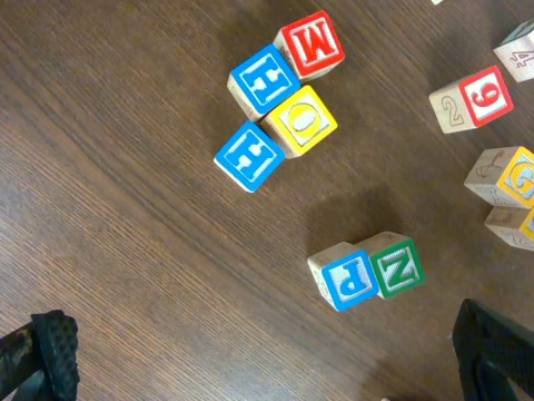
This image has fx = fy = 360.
Suppose someone mistakenly exchanged the positions of the blue block seen at 348,276 and the blue-faced cube seen at 249,157. Would the blue-faced cube seen at 249,157 end up on the right or left of the blue block seen at 348,276 from this camera's view?
=> right
So that the arms' paths don't cross, which object should the right-hand arm in the image handle, the blue block seen at 348,276 or the blue-faced cube seen at 249,157?
=> the blue block
If you faced the camera, which of your ears, right or left, would be farther from the green cube seen at 391,250?
=> right
Would you agree or disagree that, from the camera's view, the green cube seen at 391,250 is not on the gripper's right?
=> disagree
